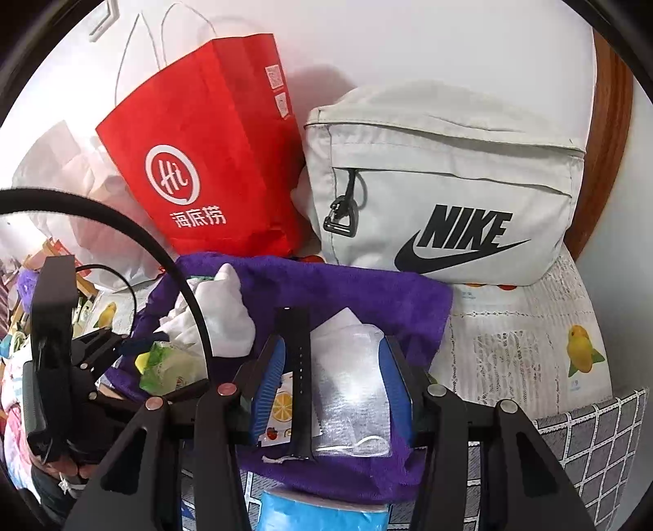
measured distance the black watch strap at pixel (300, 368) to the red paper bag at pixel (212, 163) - 21.0 centimeters.
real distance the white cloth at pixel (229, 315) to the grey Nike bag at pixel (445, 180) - 24.0 centimeters.
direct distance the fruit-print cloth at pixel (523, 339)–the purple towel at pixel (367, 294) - 18.0 centimeters.
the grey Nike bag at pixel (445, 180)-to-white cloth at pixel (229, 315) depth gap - 4.5 centimeters.
